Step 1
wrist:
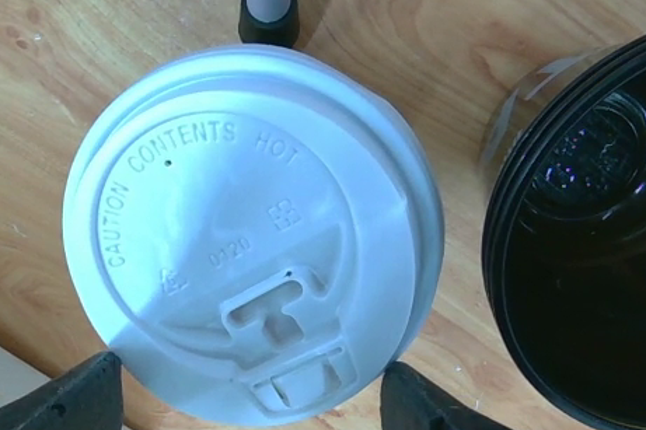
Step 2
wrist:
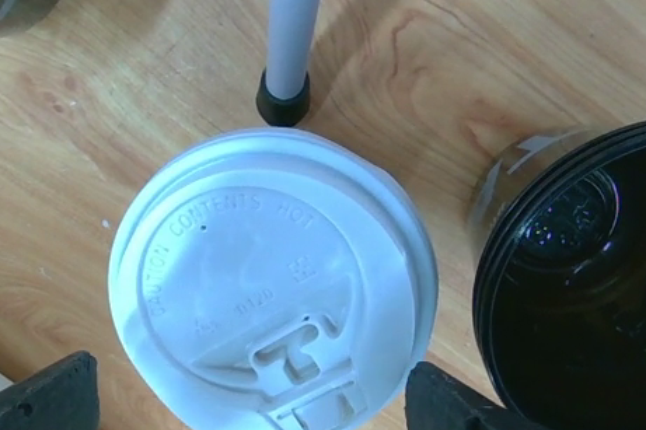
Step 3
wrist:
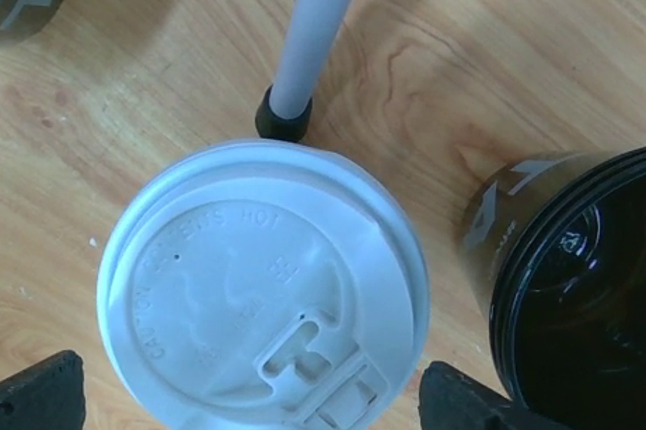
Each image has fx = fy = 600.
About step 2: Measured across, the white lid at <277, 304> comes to 3.4 inches.
